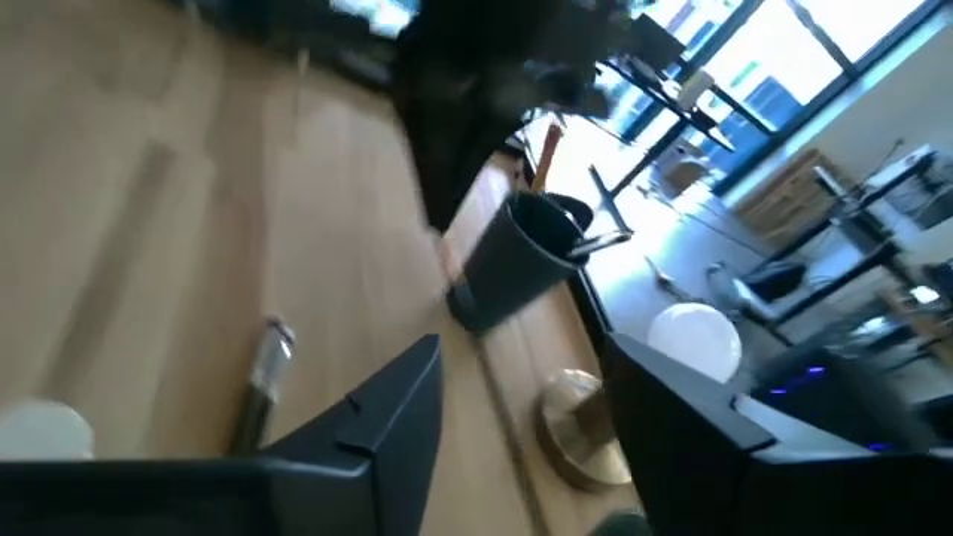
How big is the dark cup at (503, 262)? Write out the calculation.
Actual span ≈ 12.2 cm
Opposite edges: (448, 304), (566, 216)
Apparent span = √((566 - 448)² + (304 - 216)²) = 147 px
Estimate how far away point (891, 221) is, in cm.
272.7
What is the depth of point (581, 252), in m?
0.367
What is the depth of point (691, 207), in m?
4.456
